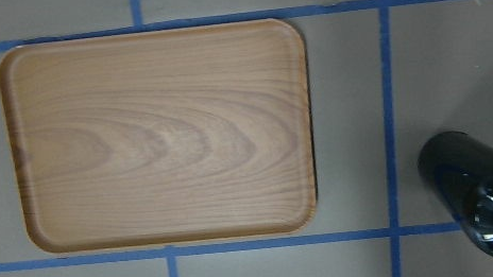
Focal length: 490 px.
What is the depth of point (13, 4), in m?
0.49
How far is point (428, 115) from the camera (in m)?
0.50
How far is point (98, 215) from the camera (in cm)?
53.1
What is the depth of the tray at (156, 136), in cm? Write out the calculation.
Real span ≈ 31.2 cm
Edge pixels: (13, 153), (309, 122)
Span in the image = √((309 − 13)² + (153 − 122)²) = 298 px
Distance from the camera = focal length × real span ÷ span in the image = 490 × 31.2 ÷ 298 = 51.3 cm
